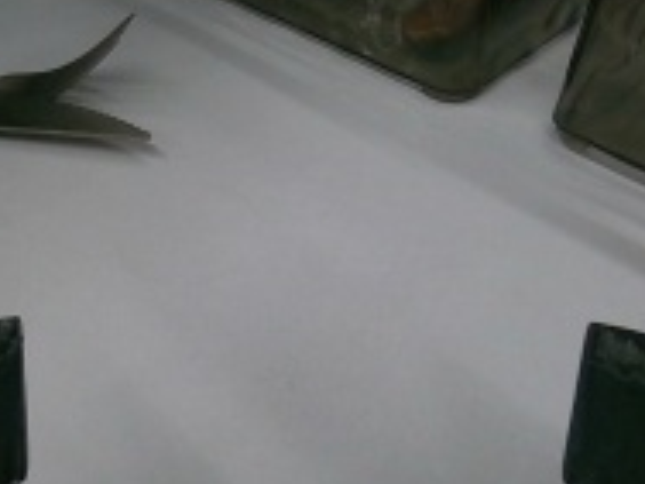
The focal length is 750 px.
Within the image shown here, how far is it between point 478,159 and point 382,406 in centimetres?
9.1

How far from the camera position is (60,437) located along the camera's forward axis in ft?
0.51

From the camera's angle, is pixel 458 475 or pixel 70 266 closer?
pixel 458 475

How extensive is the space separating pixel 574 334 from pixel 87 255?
0.12 metres

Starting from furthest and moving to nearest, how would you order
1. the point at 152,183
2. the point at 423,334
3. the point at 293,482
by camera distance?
the point at 152,183 → the point at 423,334 → the point at 293,482

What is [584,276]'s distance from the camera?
0.19 meters

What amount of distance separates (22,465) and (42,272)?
0.358 ft

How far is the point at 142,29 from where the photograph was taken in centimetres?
28.0

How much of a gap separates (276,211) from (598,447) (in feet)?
0.42

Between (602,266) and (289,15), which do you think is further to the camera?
(289,15)

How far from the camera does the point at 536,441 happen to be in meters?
0.16

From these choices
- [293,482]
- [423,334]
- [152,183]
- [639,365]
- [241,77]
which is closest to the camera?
[639,365]

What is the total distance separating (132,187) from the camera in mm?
214

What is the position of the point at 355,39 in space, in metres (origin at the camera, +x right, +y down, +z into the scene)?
(0.010, -0.066, 0.255)

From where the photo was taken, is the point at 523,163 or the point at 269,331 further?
the point at 523,163

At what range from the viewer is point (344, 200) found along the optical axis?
0.21 meters

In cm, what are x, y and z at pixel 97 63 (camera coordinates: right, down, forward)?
(-8.0, -6.3, 26.1)

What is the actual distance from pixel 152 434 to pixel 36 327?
1.76 inches

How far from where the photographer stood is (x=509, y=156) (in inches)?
8.85

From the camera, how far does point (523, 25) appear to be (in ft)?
0.81

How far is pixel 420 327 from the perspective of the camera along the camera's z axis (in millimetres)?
179

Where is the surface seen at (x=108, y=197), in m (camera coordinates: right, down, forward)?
(-0.062, -0.013, 0.211)

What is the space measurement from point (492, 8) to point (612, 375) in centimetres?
15.8
